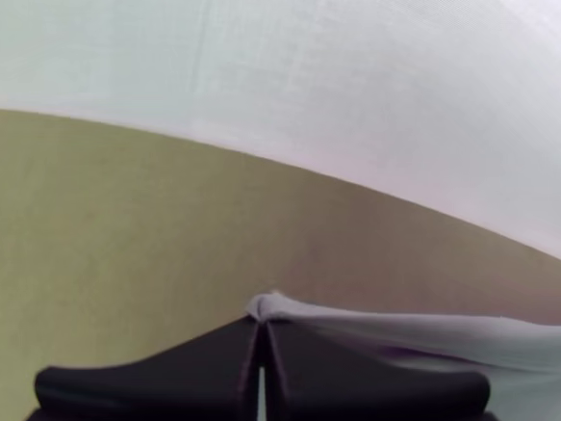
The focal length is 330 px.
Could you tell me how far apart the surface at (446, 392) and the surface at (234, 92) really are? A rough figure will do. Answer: 218 millimetres
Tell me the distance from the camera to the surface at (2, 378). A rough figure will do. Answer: 102 millimetres
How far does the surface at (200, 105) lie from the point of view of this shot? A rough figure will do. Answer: 226 millimetres
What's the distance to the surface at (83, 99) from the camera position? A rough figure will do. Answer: 214 millimetres
